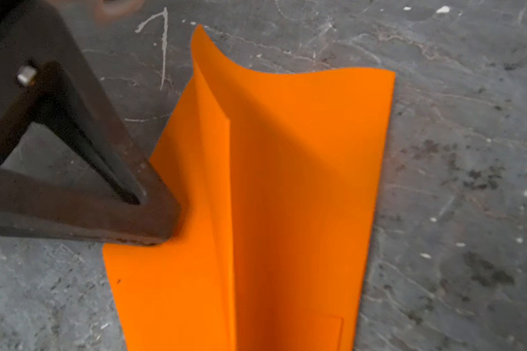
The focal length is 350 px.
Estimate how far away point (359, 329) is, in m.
0.11
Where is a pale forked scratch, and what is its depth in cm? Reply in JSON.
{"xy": [162, 13], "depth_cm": 21.6}
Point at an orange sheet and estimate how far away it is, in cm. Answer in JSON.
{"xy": [238, 300], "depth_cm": 11.2}
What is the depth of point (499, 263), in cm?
11.0
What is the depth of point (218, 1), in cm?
21.1
